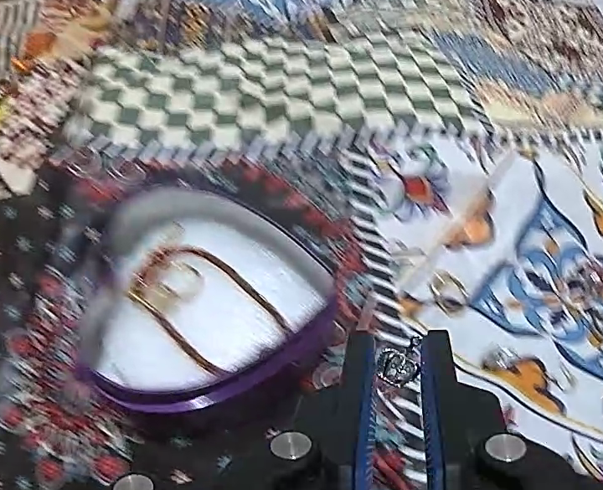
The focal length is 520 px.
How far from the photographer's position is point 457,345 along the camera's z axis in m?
0.21

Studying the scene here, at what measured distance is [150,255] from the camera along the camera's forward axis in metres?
0.21

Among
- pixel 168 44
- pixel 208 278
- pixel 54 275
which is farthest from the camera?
pixel 168 44

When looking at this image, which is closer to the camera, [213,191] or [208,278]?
[208,278]

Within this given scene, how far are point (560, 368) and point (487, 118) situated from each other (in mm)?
164

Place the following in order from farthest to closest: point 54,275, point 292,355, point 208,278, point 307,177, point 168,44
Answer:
point 168,44 > point 307,177 > point 54,275 > point 208,278 > point 292,355

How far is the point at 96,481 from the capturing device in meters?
0.17

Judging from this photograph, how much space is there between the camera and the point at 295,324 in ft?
0.63

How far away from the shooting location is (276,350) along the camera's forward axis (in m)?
0.18

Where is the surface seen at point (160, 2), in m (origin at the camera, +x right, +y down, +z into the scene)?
(-0.158, -0.248, 0.487)

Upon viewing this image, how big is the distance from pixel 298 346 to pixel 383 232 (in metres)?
0.10

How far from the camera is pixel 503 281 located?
9.54 inches

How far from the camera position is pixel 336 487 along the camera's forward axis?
7.6 cm

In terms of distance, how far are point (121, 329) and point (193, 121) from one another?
5.77 inches

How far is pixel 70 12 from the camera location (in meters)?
0.81

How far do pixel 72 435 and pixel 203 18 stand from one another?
0.42 metres

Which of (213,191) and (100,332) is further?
(213,191)

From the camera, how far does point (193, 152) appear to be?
11.04 inches

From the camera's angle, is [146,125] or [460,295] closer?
[460,295]

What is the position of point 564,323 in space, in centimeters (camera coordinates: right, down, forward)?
(12.6, 4.0, 22.5)

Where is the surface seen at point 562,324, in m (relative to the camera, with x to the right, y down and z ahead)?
(0.125, 0.040, 0.225)

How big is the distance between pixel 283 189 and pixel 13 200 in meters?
0.15

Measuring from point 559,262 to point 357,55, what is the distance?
0.19 metres
